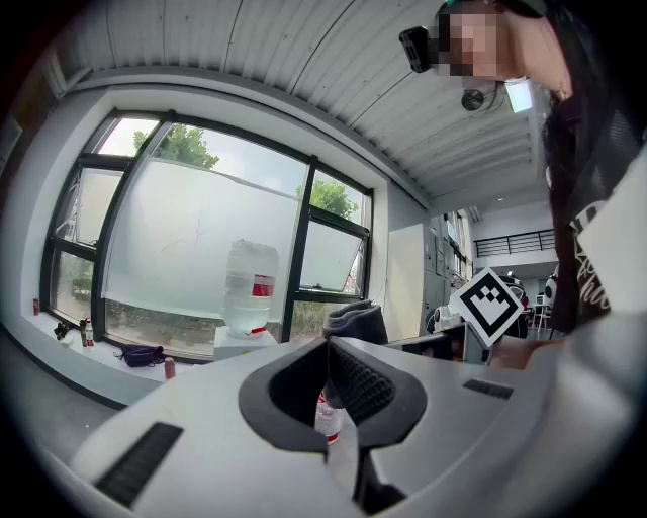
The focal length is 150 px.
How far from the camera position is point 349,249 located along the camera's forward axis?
72.82 inches

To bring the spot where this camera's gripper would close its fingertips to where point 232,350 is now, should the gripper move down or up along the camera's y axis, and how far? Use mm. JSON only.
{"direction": "down", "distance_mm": 340}

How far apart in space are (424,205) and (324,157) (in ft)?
6.350

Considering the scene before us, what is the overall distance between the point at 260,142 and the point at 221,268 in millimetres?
1372

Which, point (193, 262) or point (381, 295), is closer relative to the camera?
point (193, 262)

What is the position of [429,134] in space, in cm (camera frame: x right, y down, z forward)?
(117.8, -145.8, 125.3)

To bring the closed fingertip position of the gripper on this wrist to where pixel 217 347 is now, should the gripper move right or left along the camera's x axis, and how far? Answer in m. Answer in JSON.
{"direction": "left", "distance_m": 0.471}

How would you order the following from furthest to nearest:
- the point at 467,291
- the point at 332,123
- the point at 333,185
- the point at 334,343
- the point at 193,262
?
the point at 333,185 → the point at 332,123 → the point at 193,262 → the point at 467,291 → the point at 334,343

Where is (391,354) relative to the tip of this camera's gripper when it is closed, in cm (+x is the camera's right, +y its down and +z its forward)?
(3.0, 0.1, -3.4)

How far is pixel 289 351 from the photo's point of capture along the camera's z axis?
0.083 metres

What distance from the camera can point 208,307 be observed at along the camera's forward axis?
105.1 cm

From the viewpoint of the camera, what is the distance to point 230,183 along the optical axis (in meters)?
1.200

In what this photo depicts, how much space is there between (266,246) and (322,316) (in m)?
1.197

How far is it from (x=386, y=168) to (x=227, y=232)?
198.1cm

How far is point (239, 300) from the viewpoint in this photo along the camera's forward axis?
637mm

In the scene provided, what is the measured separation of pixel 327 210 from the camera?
5.337ft

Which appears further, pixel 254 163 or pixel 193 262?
pixel 254 163

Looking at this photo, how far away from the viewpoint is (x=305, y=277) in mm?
1519

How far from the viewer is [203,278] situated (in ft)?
3.439

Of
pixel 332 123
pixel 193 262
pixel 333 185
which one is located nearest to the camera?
pixel 193 262

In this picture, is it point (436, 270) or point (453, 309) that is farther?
point (436, 270)

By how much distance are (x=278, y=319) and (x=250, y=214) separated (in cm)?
100.1

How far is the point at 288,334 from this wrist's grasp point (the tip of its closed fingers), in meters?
1.372

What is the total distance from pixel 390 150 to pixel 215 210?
83.64 inches

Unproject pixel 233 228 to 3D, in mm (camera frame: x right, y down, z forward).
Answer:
(-818, -285, 1200)

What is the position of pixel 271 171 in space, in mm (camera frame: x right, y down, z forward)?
(-577, -934, 1415)

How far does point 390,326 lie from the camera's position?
1427 mm
